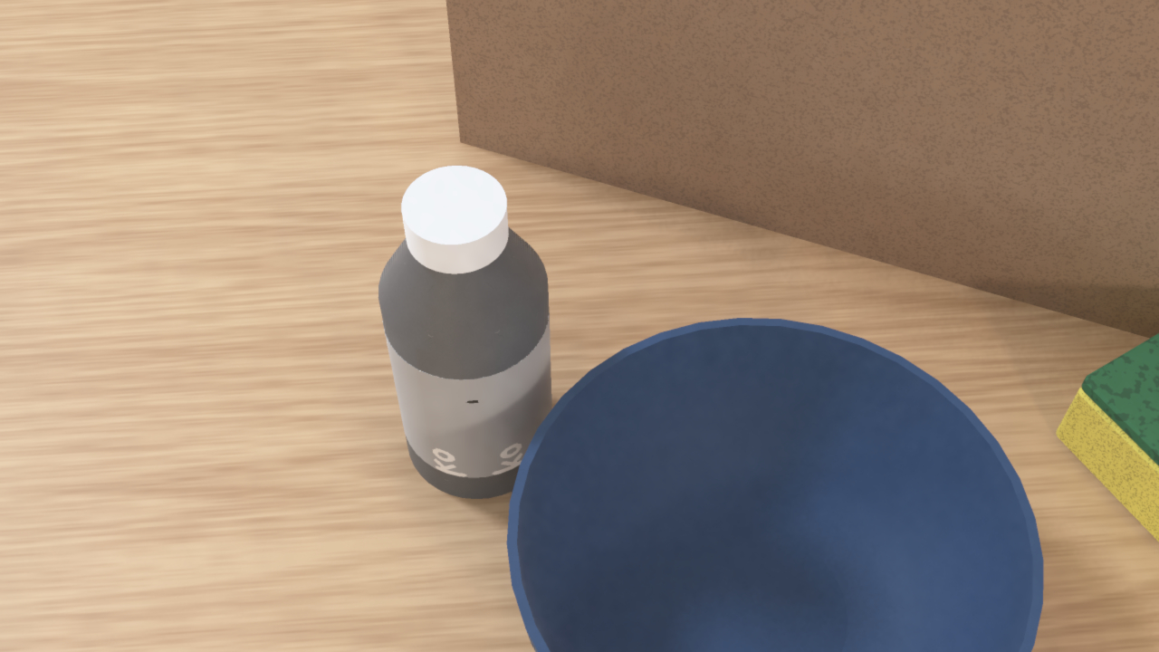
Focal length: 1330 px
- how far is point (x=867, y=445) from the bottle seen at (x=466, y=333) in real life
- approximately 14.6cm
- How much farther away does point (x=743, y=412) sit than the bottle seen at (x=466, y=333)?
- approximately 6.4cm
- What's the depth to point (x=100, y=583)?
- approximately 44.5cm
- How far does the camera sit from point (x=1125, y=424)?
- approximately 44.2cm
